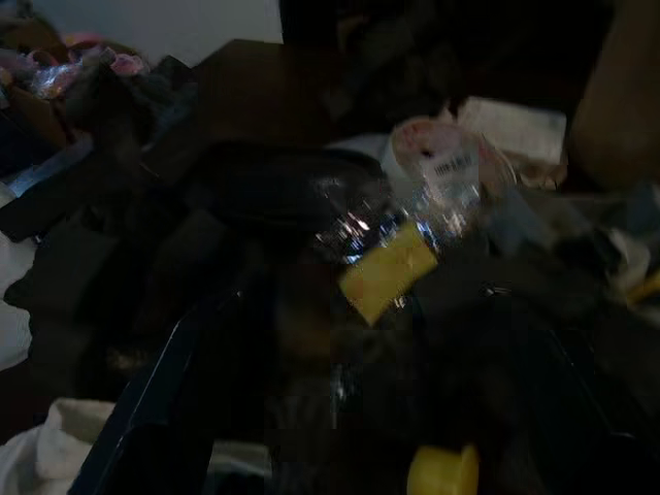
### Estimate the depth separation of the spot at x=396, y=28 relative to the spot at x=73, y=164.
7.7 cm

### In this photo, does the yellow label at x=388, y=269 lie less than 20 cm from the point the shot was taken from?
Yes

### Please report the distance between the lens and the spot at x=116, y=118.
19.9 cm

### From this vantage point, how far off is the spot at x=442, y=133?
29.0 cm

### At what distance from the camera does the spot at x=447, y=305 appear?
11.0 cm

